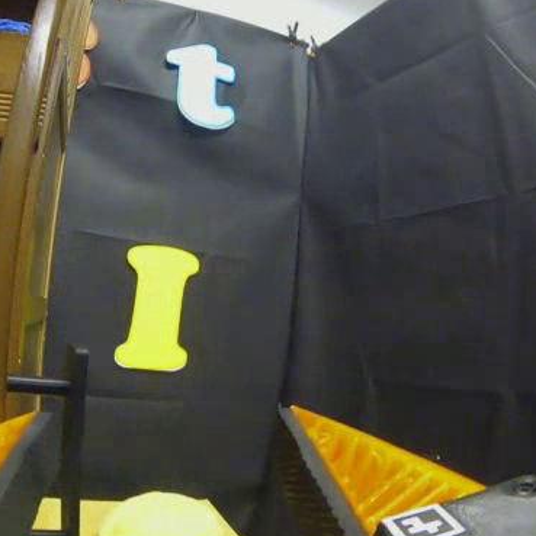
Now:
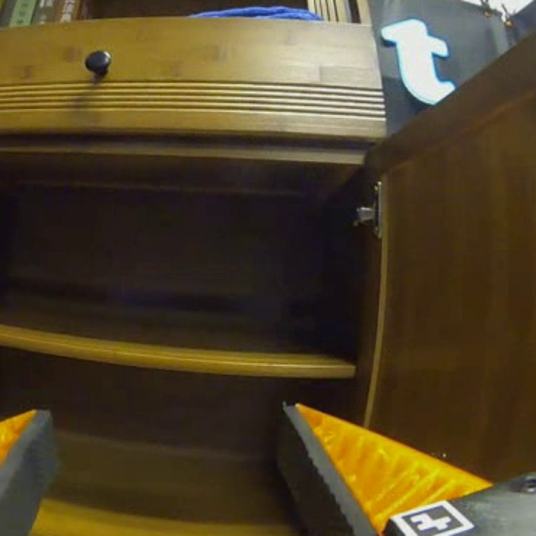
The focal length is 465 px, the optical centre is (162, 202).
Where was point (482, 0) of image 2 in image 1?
[290, 30]
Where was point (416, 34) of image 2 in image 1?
[204, 58]
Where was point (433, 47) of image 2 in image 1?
[219, 72]
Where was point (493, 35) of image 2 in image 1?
[292, 65]
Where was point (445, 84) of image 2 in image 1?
[223, 109]
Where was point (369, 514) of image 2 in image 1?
on the gripper
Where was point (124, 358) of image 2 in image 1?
out of view
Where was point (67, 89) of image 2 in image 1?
out of view
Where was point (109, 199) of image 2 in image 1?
out of view
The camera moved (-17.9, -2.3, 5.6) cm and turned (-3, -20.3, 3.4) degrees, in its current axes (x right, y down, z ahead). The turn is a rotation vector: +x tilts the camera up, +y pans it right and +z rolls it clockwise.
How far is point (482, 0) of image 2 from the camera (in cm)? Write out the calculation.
In image 1: (290, 30)
Lens distortion: too large to triangulate
Estimated depth ≈ 106.9 cm
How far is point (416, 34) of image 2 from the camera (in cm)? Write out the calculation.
In image 1: (204, 58)
Lens distortion: too large to triangulate
Estimated depth ≈ 102.9 cm
